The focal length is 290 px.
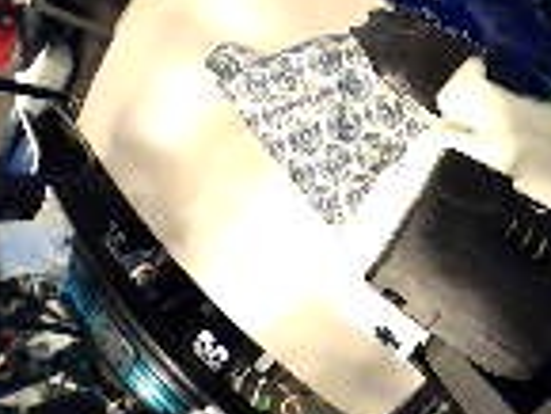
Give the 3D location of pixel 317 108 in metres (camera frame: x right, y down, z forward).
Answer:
(0.041, -0.099, 0.276)

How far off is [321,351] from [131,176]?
381 mm

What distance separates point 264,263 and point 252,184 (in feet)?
0.32

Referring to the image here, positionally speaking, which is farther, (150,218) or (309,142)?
(150,218)

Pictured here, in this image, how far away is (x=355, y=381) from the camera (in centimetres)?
32.2

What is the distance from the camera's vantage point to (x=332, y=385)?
33.6cm

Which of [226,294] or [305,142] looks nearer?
[305,142]

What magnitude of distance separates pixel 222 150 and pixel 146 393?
42.2 centimetres

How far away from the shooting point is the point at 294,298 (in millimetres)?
344

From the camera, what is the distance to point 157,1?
1.343 ft

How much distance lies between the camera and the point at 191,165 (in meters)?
0.39

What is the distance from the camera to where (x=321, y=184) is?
0.28 metres

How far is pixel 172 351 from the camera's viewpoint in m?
0.40

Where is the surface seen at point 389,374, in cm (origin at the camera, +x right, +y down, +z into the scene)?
(12.5, 20.1, 30.3)

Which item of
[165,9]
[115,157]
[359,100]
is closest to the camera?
[359,100]

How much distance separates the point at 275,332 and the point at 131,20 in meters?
0.57

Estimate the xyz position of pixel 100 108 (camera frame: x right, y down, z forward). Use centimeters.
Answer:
(-33.7, -17.3, 48.8)

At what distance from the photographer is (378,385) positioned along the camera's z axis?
12.20 inches

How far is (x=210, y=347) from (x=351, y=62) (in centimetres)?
42.4

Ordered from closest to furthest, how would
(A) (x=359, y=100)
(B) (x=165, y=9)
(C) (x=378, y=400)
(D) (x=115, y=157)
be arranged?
(A) (x=359, y=100), (C) (x=378, y=400), (B) (x=165, y=9), (D) (x=115, y=157)

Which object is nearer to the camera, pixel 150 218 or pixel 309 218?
pixel 309 218

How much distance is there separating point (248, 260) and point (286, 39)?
0.904ft

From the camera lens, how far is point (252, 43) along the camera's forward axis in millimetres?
332
